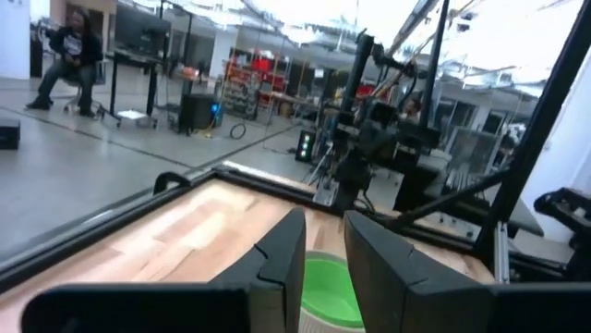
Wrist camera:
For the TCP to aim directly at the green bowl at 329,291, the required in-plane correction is 0.035 m to the right and 0.268 m down.
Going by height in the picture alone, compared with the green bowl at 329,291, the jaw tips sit higher.
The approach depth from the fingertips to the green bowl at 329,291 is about 0.262 m.
